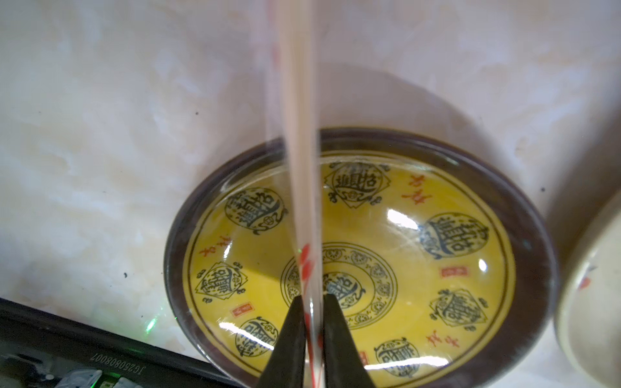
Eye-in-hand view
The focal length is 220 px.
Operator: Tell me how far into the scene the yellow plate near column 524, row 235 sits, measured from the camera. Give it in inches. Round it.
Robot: 3 in.
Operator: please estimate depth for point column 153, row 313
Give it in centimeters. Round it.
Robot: 13 cm.
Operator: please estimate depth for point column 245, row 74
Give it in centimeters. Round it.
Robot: 7 cm.
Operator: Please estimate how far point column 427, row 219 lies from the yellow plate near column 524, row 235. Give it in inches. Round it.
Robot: 1 in.
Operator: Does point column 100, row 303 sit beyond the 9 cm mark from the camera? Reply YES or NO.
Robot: YES.
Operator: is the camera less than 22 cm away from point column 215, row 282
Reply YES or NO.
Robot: YES.
